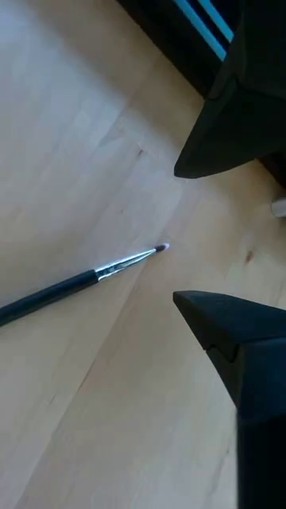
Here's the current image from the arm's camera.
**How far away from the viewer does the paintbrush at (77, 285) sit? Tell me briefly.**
I'd say 10.4 cm.

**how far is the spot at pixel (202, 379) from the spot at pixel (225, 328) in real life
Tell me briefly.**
About 8.2 cm, straight-line.

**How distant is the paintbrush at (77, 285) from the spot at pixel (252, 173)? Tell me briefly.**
Just about 12.5 cm.

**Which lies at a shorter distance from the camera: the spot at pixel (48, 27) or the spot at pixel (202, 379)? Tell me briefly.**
The spot at pixel (48, 27) is in front.

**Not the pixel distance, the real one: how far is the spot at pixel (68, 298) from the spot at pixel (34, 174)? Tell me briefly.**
5.1 cm

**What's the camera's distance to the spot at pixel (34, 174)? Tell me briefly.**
The spot at pixel (34, 174) sits about 10.0 cm away.

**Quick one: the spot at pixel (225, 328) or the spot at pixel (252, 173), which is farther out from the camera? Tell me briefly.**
I think the spot at pixel (252, 173).

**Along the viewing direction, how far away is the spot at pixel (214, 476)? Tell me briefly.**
Somewhere near 13.4 cm.

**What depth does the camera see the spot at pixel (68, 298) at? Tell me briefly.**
The camera is 10.4 cm from the spot at pixel (68, 298).

